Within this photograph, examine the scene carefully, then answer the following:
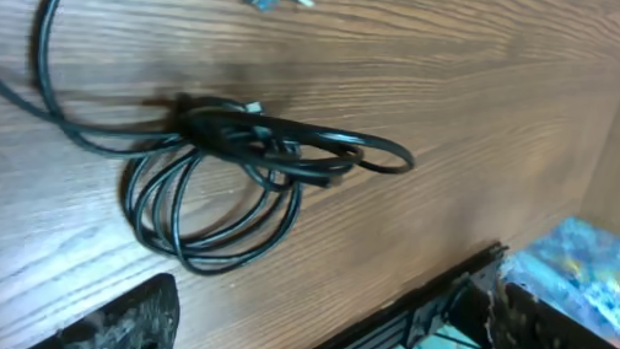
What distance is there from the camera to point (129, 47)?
211 millimetres

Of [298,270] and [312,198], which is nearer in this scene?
[312,198]

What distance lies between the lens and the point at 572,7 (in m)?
0.492

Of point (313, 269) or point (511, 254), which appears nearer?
point (313, 269)

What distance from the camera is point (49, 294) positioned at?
0.239m

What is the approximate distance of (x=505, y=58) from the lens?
1.436 ft

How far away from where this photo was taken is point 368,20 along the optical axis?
0.298 meters

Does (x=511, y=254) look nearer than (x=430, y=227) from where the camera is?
No

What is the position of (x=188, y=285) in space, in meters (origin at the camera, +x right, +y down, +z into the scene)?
(-0.086, 0.079, 0.295)

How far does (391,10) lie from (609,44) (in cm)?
55.2

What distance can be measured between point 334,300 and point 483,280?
0.948 feet

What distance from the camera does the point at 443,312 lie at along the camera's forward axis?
52.0cm

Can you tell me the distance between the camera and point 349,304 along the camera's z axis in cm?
43.4

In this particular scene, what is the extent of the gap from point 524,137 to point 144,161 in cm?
51.4

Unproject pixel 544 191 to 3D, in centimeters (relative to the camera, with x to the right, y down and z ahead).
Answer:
(42.4, 3.0, 68.9)

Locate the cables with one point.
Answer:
(253,137)

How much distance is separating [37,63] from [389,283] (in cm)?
39.8

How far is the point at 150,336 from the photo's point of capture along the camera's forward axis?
8.6cm
